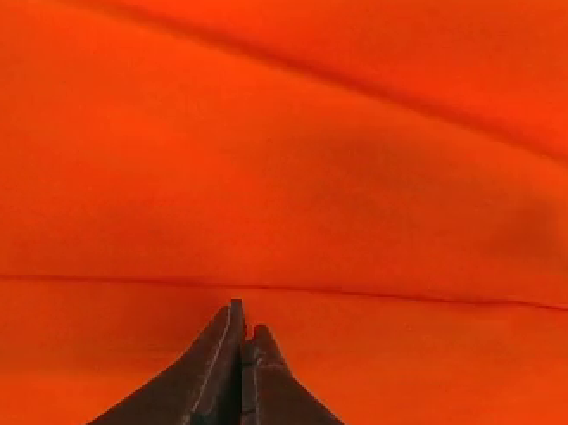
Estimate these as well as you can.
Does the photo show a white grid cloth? No.
